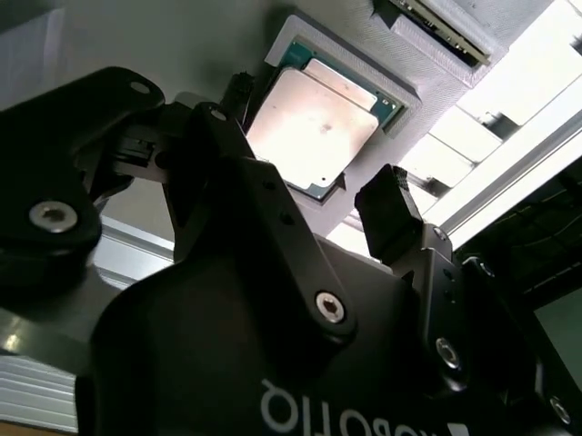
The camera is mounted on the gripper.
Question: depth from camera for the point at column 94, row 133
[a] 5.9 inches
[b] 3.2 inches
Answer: b

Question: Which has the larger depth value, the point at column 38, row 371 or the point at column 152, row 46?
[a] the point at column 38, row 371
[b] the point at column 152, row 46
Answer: a

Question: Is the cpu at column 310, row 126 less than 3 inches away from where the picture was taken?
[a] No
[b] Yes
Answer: a

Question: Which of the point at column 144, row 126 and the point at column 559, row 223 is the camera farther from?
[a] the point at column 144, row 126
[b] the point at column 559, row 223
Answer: b

